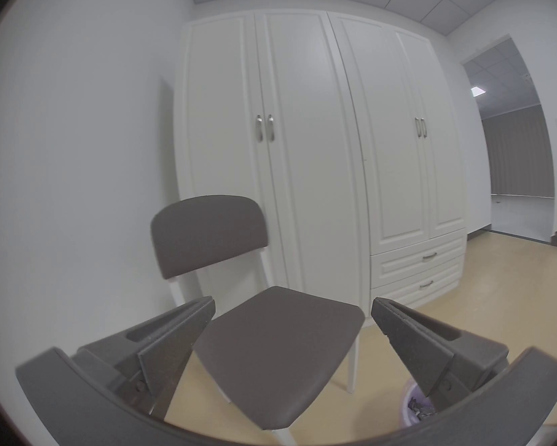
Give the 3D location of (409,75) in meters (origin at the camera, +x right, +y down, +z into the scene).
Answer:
(0.708, -0.811, 0.598)

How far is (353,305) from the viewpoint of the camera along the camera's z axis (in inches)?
17.91

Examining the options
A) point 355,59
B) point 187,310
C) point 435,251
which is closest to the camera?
point 187,310

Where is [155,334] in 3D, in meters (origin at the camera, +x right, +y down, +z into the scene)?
(-0.051, 0.045, 0.055)

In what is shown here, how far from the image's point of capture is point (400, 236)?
74.0cm

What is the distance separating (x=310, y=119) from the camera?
2.112 feet

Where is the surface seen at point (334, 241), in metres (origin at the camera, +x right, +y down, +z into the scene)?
(0.240, 0.084, 0.730)

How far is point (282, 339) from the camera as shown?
37.9cm

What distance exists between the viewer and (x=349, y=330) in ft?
1.210

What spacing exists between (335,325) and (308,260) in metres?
0.358

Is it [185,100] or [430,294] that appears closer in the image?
[185,100]

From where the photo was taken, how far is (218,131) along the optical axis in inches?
25.11

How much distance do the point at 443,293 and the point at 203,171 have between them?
1575 mm

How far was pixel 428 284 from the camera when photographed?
2.587 ft

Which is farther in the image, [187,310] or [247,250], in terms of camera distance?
[247,250]

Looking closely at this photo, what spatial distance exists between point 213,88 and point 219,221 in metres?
0.582

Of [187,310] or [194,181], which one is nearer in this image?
[187,310]

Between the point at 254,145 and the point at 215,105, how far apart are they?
0.256m

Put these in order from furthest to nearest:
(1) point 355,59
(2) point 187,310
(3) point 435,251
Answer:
(3) point 435,251 → (1) point 355,59 → (2) point 187,310

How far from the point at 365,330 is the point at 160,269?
3.288 ft

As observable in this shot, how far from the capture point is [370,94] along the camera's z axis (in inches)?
24.63

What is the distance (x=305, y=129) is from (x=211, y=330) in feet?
2.555

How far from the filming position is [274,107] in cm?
63.0
